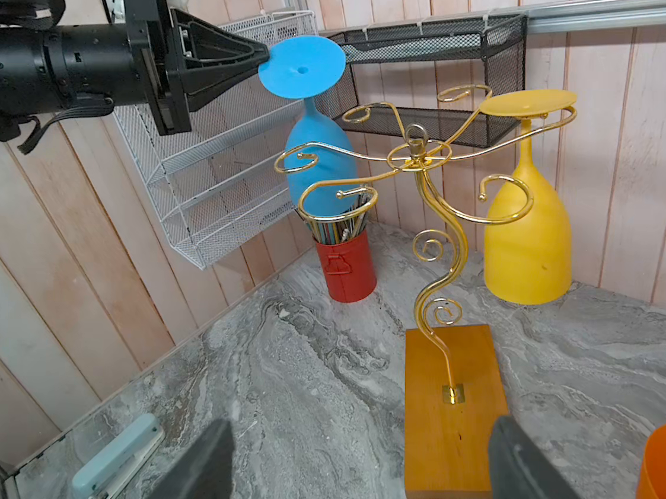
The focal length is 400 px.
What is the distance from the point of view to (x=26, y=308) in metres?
0.620

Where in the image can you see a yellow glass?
(527, 245)

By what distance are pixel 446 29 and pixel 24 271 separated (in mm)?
691

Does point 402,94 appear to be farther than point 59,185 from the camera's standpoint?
Yes

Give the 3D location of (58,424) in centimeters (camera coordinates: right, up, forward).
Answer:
(-43.6, -25.9, 69.5)

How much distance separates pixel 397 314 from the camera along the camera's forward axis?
2.146 feet

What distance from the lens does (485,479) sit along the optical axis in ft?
1.356

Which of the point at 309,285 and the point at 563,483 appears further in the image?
the point at 309,285

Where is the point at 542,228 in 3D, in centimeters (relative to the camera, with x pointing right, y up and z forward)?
(18.2, 1.8, 33.1)

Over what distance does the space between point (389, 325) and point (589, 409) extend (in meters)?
0.284

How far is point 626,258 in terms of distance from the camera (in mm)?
568

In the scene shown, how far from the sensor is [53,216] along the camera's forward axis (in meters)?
0.610

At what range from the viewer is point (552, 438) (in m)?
0.445

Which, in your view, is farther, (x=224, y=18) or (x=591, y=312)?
(x=224, y=18)

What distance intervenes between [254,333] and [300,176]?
0.373 meters

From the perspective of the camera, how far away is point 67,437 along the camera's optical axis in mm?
623

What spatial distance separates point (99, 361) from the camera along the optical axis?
71.0 centimetres

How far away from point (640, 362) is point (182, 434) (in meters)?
0.603
